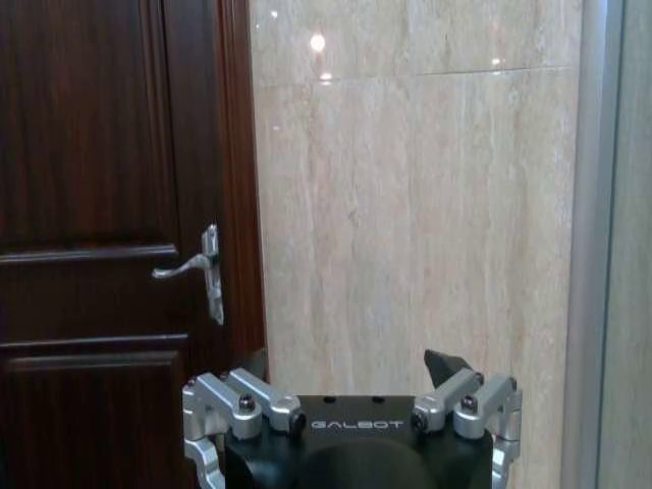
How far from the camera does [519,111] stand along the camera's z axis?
50.5cm

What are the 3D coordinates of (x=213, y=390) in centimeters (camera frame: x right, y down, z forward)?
(-5.0, 4.4, 13.8)

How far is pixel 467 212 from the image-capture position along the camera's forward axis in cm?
52.4

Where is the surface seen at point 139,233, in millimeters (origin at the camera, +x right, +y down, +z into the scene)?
(-376, -24, 642)

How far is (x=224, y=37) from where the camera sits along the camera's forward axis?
49.2cm

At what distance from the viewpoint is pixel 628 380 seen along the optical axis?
51.7cm

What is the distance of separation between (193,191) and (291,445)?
1.909 ft

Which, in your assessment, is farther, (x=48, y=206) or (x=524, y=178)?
(x=48, y=206)

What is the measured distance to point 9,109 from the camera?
62.2 cm

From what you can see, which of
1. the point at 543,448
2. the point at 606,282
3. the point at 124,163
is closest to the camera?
the point at 606,282

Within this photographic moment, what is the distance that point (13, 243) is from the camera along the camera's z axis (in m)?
0.653

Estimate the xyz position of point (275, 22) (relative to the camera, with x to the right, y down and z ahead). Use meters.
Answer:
(-0.085, -0.260, 0.502)

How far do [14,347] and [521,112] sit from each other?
101.0cm

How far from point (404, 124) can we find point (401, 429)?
440 millimetres

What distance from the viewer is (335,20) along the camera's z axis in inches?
19.63

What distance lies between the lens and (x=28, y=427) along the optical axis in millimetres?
693

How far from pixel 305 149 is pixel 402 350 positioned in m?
0.296

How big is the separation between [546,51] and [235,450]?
0.589 metres

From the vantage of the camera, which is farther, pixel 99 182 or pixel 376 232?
pixel 99 182

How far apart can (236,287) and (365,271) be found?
0.684ft

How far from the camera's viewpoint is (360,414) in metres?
0.138

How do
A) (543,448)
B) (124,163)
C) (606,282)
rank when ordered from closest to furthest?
1. (606,282)
2. (543,448)
3. (124,163)
